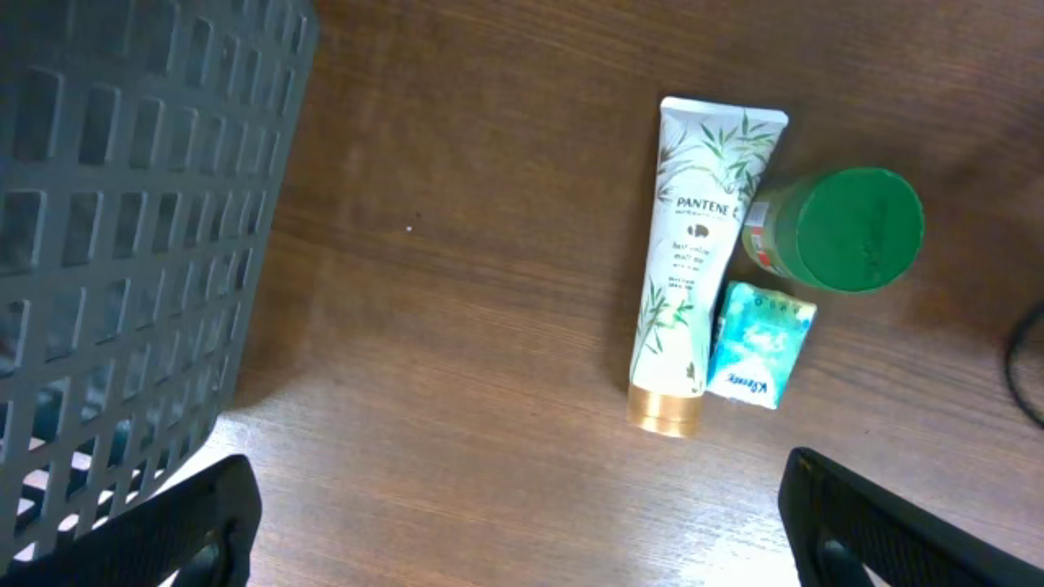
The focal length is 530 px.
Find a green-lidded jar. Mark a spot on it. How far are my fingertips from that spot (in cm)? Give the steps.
Where the fingertips would meet: pixel (518, 482), depth ≈ 9.5 cm
Green-lidded jar: pixel (832, 227), depth ≈ 27.3 cm
Ahead = object depth - fingertip depth = 27.3 - 9.5 = 17.8 cm
Right of the fingertips ≈ 16.1 cm
Down from the fingertips ≈ -6.9 cm
Distance = √(ahead² + right² + down²) = √(17.8² + 16.1² + (-6.9)²) = 25.0 cm
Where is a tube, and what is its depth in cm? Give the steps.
Position in the image: (720, 137)
Opposite edges: (683, 435), (725, 105)
Apparent size = √((725 - 683)² + (435 - 105)²) = 333 px
Physical size ≈ 21.0 cm
Distance = focal length · physical size / apparent size = 530 · 21.0 / 333 = 33.4 cm
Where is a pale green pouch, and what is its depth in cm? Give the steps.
Position in the image: (767, 318)
Opposite edges: (744, 402), (774, 292)
Apparent size = √((774 - 744)² + (402 - 292)²) = 114 px
Physical size ≈ 7.5 cm
Distance = focal length · physical size / apparent size = 530 · 7.5 / 114 = 34.9 cm
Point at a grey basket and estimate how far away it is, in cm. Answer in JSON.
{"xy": [154, 83], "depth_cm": 19.5}
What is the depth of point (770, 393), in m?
0.344
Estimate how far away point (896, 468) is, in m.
0.379
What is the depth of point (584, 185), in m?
0.358
